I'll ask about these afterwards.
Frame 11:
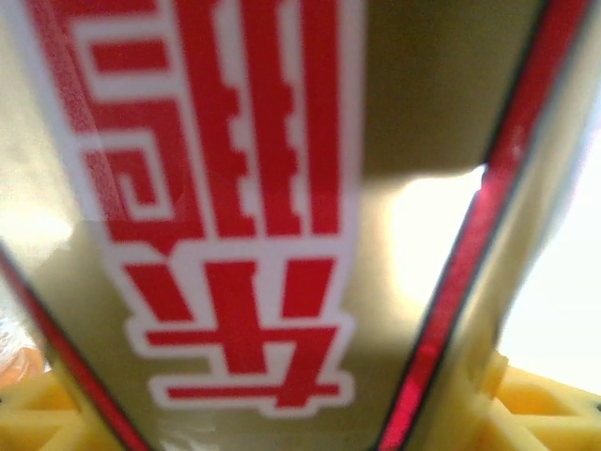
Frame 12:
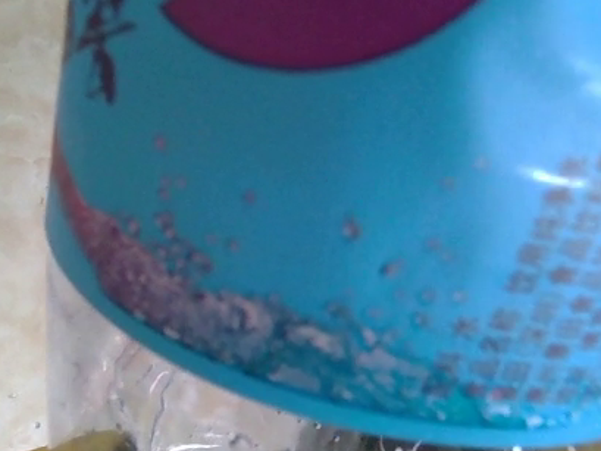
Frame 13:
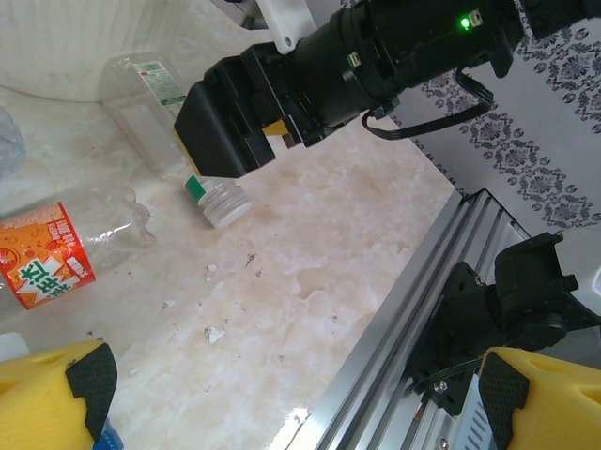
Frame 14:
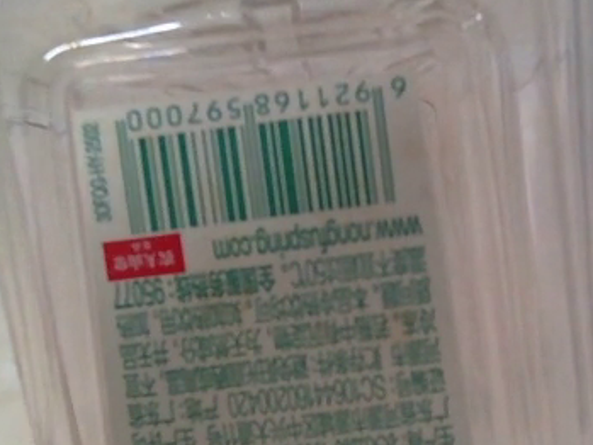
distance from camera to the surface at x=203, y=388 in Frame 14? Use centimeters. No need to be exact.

6 cm

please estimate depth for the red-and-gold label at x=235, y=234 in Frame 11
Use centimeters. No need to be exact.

4 cm

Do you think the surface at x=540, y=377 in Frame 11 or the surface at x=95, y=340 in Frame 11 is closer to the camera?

The surface at x=95, y=340 in Frame 11

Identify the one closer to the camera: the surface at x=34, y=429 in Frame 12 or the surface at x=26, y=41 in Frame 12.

The surface at x=34, y=429 in Frame 12

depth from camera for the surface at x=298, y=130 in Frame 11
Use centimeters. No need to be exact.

4 cm

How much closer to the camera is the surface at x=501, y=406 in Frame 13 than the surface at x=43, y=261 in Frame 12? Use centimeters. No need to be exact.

22 cm

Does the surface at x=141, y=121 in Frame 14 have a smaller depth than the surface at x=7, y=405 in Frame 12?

Yes

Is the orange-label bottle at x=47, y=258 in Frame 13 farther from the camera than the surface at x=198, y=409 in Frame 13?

No

